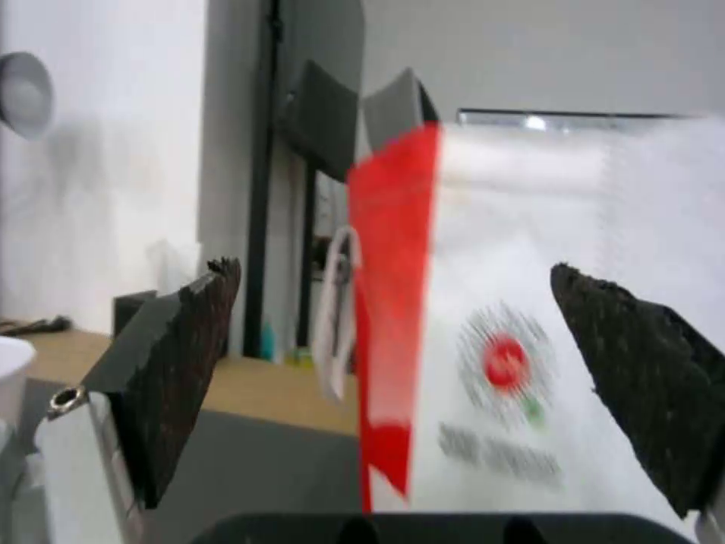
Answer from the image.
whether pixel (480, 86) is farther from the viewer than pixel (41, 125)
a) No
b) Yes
b
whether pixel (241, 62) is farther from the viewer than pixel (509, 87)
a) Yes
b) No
b
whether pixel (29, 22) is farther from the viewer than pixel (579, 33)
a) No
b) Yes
a
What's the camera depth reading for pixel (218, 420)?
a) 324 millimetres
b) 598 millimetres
b
